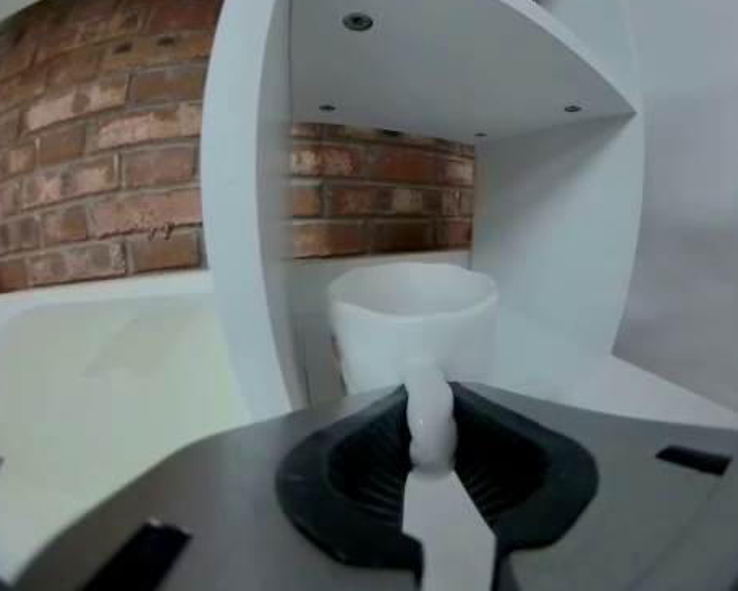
Prompt: Report the point-to-point distance between the shelf at pixel x=441, y=49 and the surface at x=599, y=285. I need it in centimeters.
Response: 24.5 centimetres

Prompt: closer to camera: the shelf at pixel x=441, y=49 or the surface at x=379, y=230?
Response: the shelf at pixel x=441, y=49

Prompt: Give the depth of the surface at x=491, y=156 relative to the camera. I need it in centimeters.
Response: 27.3 centimetres

